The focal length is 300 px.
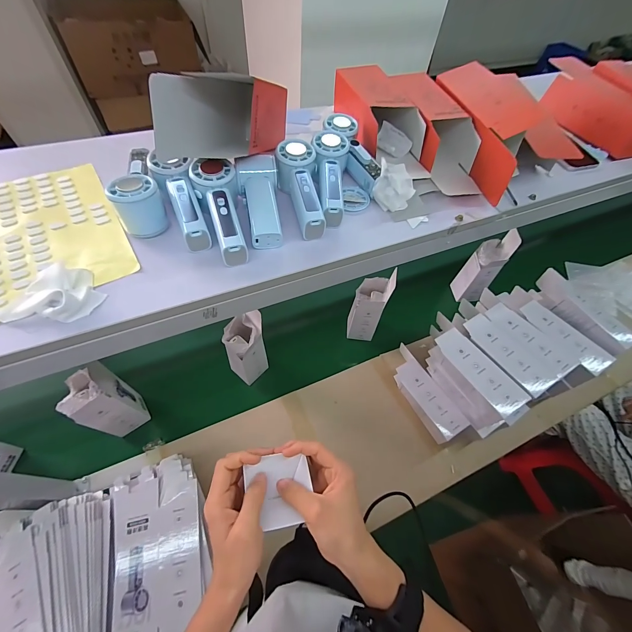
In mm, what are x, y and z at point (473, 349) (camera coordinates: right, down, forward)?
(330, 70, 634)

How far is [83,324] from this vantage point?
0.327 m

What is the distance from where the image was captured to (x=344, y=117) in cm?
48.9

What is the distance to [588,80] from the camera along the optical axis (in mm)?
611

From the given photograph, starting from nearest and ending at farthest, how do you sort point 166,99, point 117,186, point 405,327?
point 166,99
point 117,186
point 405,327

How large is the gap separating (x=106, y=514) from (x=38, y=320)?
415mm

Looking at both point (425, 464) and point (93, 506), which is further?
point (425, 464)

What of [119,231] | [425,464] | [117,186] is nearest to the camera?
[117,186]

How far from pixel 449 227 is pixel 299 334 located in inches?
27.85

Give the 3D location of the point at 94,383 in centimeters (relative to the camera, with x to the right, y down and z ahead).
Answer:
(-40.4, 12.3, 55.3)

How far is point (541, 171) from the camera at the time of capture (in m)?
0.571

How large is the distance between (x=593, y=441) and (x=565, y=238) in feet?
2.209

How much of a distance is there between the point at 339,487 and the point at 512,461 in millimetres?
1363

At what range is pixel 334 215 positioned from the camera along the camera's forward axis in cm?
41.7

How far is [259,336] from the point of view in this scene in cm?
66.7

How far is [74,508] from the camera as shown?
533 millimetres

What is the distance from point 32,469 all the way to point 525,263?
1.586m

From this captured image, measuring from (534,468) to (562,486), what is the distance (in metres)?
0.104

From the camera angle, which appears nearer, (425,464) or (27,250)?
(27,250)

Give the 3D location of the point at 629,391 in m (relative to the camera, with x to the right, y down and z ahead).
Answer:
(1.063, 0.255, 1.025)

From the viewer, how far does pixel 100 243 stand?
392 millimetres

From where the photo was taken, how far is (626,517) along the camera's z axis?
2.749 feet

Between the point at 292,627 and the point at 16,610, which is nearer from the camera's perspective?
the point at 292,627
